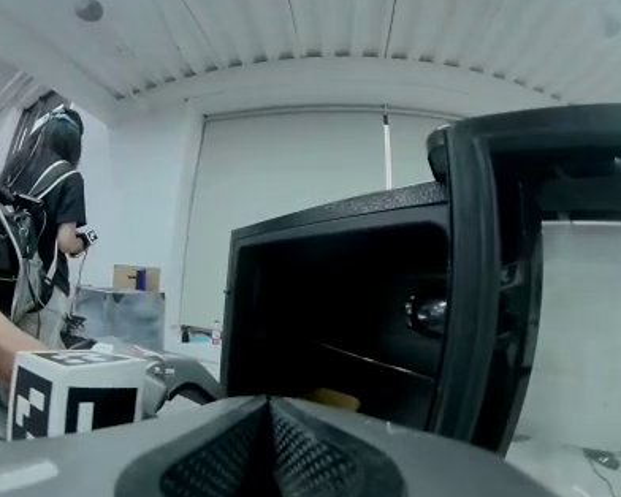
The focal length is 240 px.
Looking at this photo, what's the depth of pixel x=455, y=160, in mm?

Around 110 millimetres.

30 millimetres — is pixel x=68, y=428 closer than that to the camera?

No.

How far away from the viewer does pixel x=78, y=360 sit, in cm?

Around 9.0 centimetres.

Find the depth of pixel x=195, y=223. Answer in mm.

Around 2036 millimetres.

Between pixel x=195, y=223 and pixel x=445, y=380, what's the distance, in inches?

Around 88.8 inches.

